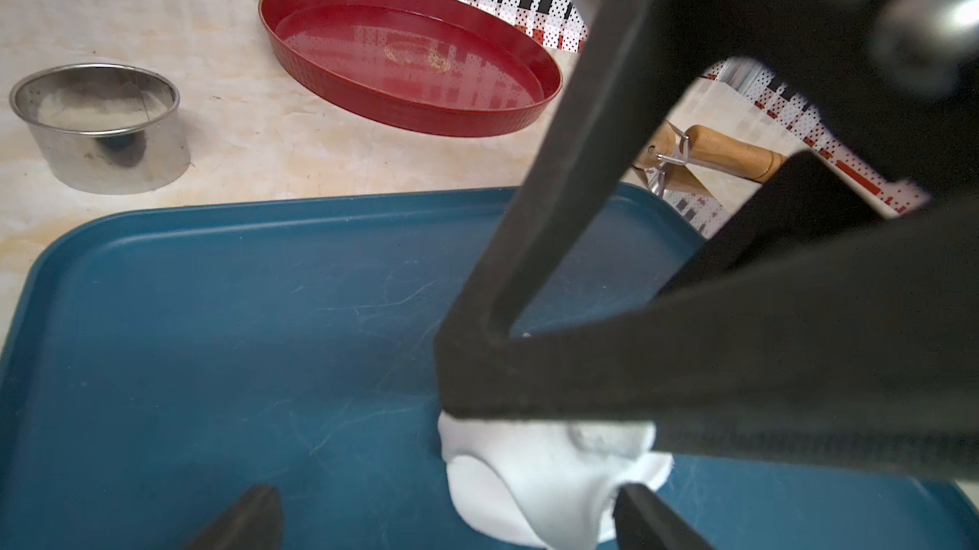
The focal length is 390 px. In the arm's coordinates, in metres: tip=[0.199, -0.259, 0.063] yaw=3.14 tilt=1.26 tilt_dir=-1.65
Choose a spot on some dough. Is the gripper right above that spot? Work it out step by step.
Dough: at (538, 484)
Spot straight below the gripper: (443, 507)
Error right in the image ≈ 0.022 m
Error up in the image ≈ 0.005 m
Image right, in the arm's axes = (cos(yaw), sin(yaw)) = (cos(3.14), sin(3.14)) = (-1.000, 0.002)
Image up, in the arm's axes = (-sin(yaw), cos(yaw)) = (-0.002, -1.000)
Move = error right × image right + error up × image up = 0.022 × (-1.000, 0.002) + 0.005 × (-0.002, -1.000) = (-0.022, -0.005) m
New position = tip + move = (0.199, -0.259) + (-0.022, -0.005) = (0.177, -0.264) m
Distance to move = √((-0.022)² + (-0.005)²) = 0.023 m
Lined up (within 0.02 m)? 0.023 ≥ 0.02, so no
